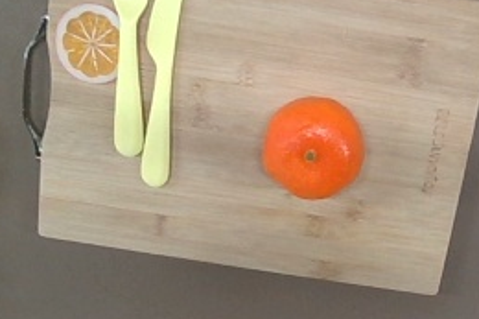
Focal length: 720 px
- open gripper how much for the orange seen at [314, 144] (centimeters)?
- approximately 7.1 centimeters
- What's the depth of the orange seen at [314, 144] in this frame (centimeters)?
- approximately 49.7 centimeters
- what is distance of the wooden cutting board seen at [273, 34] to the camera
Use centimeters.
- approximately 53.2 centimeters
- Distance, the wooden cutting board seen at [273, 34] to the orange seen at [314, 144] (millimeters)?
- approximately 97 millimeters
